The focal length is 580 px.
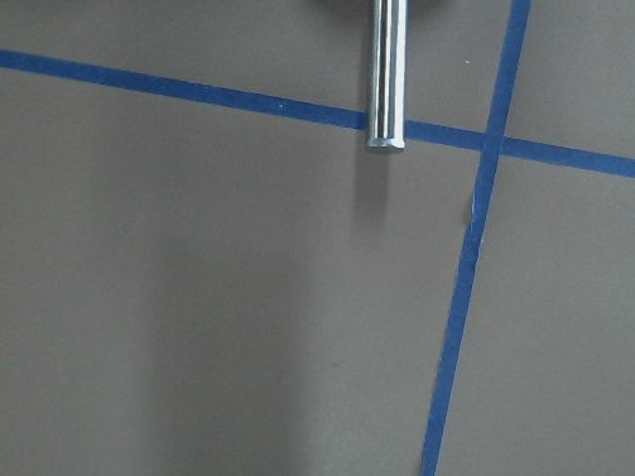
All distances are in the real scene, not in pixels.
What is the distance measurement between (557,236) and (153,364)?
23.9 cm

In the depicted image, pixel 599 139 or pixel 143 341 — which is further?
pixel 143 341

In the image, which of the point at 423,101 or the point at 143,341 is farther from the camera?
the point at 143,341

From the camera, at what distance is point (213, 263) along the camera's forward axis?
33.3cm

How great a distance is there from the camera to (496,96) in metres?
0.315

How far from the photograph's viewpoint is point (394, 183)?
32.2 centimetres

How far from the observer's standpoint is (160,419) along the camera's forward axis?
1.118 feet

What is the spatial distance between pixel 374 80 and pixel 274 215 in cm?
9.7

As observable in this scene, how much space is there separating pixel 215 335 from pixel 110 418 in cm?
7.9

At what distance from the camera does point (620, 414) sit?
321mm

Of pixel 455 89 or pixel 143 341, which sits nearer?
pixel 455 89

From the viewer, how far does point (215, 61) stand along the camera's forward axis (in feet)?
1.067

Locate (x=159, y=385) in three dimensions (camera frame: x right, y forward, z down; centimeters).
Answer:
(-9.1, 33.9, 8.5)

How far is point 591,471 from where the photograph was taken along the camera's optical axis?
32.4cm

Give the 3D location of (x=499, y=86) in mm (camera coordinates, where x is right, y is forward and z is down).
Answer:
(99, 314, -82)

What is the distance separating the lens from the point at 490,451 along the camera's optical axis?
1.075ft

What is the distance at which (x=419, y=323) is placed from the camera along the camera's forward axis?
0.326 m

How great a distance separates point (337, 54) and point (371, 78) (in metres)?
0.056

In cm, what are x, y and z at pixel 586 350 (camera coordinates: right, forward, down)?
(15.0, 32.0, 6.3)

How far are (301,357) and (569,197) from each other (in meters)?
0.174

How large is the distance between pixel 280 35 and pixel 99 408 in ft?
0.774
